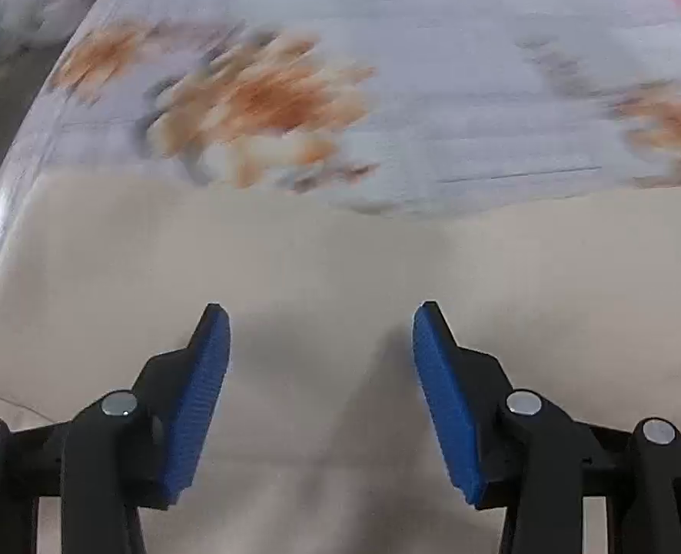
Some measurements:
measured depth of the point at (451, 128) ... 23.2 cm.
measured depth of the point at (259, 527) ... 11.3 cm.
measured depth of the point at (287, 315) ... 14.4 cm.
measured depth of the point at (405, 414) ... 13.0 cm.
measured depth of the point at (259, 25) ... 28.3 cm.
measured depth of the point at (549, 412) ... 7.9 cm.
